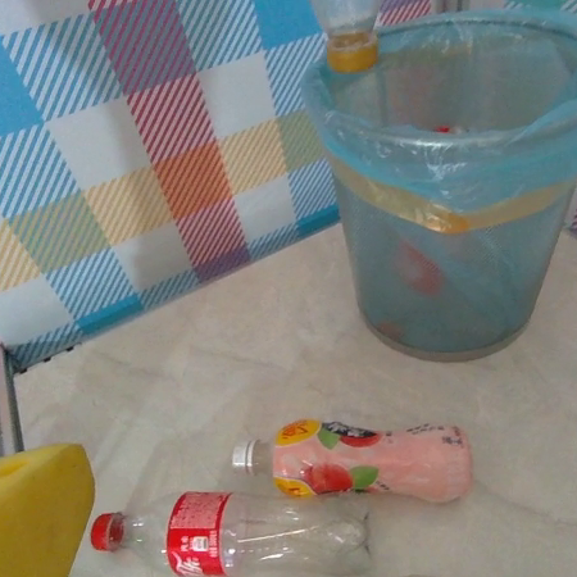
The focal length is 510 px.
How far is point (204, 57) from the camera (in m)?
0.581
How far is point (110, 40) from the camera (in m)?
0.521
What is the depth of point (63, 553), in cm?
8.5
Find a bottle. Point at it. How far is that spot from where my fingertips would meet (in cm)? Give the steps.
Where the fingertips would meet: pixel (339, 471), depth ≈ 9.3 cm
Bottle: pixel (316, 458), depth ≈ 42.4 cm
Ahead = object depth - fingertip depth = 42.4 - 9.3 = 33.1 cm
Right of the fingertips ≈ -1.4 cm
Down from the fingertips ≈ 11.4 cm
Total distance = √(ahead² + right² + down²) = √(33.1² + (-1.4)² + 11.4²) = 35.0 cm
